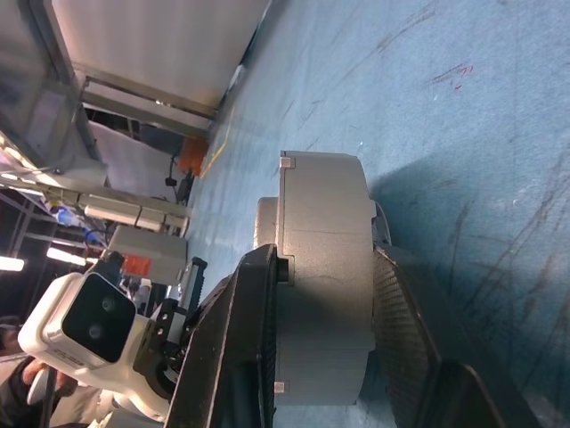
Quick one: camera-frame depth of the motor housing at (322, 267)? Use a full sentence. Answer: The motor housing at (322, 267) is at a depth of 3.5 inches.
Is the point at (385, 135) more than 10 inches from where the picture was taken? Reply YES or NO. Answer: NO
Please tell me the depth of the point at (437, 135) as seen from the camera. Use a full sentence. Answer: The point at (437, 135) appears at a camera distance of 5.3 inches.
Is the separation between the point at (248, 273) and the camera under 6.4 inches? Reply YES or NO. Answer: YES
